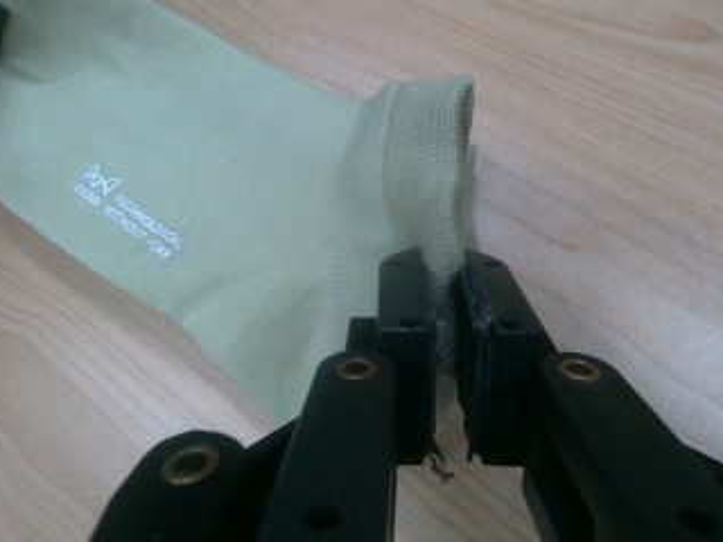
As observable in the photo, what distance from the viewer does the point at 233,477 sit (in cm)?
5.8

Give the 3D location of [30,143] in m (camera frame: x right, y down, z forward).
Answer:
(-0.097, -0.038, 0.150)

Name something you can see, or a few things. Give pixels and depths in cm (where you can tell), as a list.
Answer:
- sock (193, 215): 12.5 cm
- ribbed cuff (425, 170)

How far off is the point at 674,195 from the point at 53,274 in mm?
199

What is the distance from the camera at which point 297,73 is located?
0.180 metres

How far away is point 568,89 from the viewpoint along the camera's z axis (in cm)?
16.1

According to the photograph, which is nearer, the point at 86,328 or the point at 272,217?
the point at 272,217

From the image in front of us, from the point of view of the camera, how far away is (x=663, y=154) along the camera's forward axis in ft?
0.488

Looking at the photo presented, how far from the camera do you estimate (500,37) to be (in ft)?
0.566

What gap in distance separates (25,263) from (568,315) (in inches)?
6.87

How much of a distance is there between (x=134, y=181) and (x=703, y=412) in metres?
0.163

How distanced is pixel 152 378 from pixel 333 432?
108 mm

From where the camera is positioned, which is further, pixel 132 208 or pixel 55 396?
pixel 55 396

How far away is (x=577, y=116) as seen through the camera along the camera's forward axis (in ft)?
0.518

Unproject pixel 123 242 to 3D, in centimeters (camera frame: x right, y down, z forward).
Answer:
(-5.9, -0.7, 12.6)

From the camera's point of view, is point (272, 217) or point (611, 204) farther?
point (611, 204)

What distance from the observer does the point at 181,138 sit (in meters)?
0.140

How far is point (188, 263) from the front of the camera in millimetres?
118
